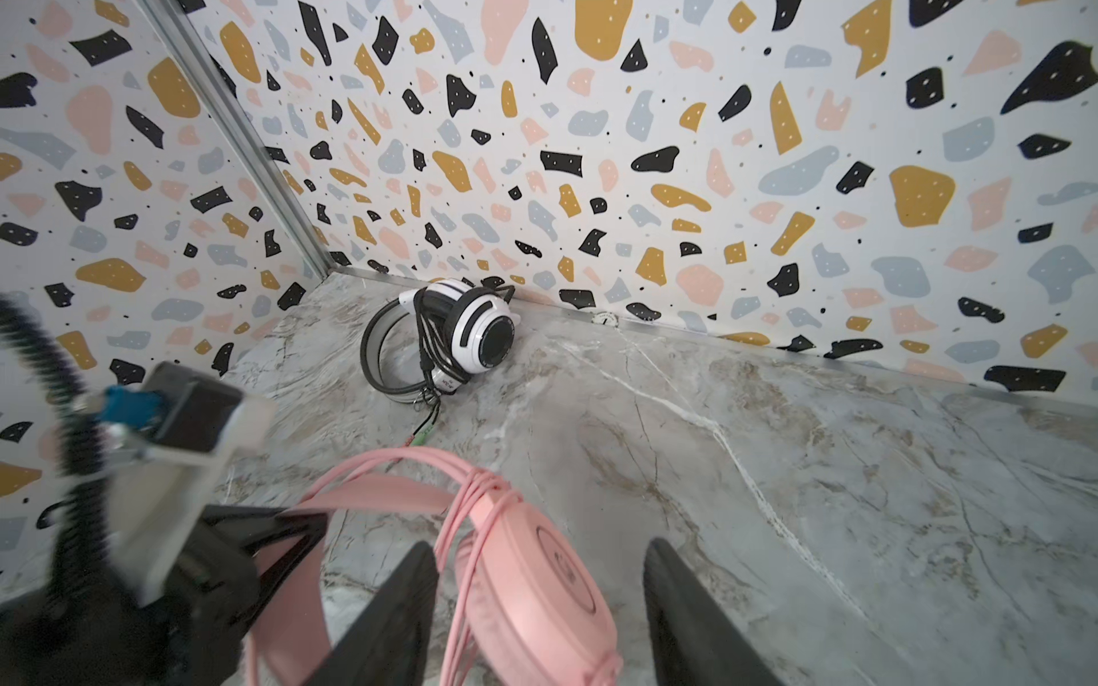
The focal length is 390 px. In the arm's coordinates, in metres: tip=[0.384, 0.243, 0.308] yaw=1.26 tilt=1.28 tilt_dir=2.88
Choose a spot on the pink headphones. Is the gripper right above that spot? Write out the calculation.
Pink headphones: pixel (532, 608)
Going straight down, the gripper lands at: (575, 655)
Error right in the image ~ -0.019 m
Error up in the image ~ 0.016 m
Image right, in the arm's axes = (cos(yaw), sin(yaw)) = (cos(1.26), sin(1.26)) = (0.306, 0.952)
Image up, in the arm's axes = (-sin(yaw), cos(yaw)) = (-0.952, 0.306)
Move = error right * image right + error up * image up = -0.019 * (0.306, 0.952) + 0.016 * (-0.952, 0.306) = (-0.021, -0.013) m
New position = tip + move = (0.384, 0.243) + (-0.021, -0.013) = (0.363, 0.230) m
Distance to move = sqrt((-0.021)**2 + (-0.013)**2) = 0.025 m
Lined up (within 0.02 m)? 0.025 >= 0.02, so no
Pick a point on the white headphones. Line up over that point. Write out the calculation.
White headphones: pixel (466, 322)
Going straight down, the gripper lands at: (575, 655)
Error right in the image ~ -0.111 m
Error up in the image ~ 0.307 m
Image right, in the arm's axes = (cos(yaw), sin(yaw)) = (cos(1.26), sin(1.26)) = (0.306, 0.952)
Image up, in the arm's axes = (-sin(yaw), cos(yaw)) = (-0.952, 0.306)
Move = error right * image right + error up * image up = -0.111 * (0.306, 0.952) + 0.307 * (-0.952, 0.306) = (-0.326, -0.012) m
New position = tip + move = (0.384, 0.243) + (-0.326, -0.012) = (0.058, 0.231) m
Distance to move = sqrt((-0.326)**2 + (-0.012)**2) = 0.326 m
Lined up already (within 0.02 m)? 0.326 >= 0.02, so no
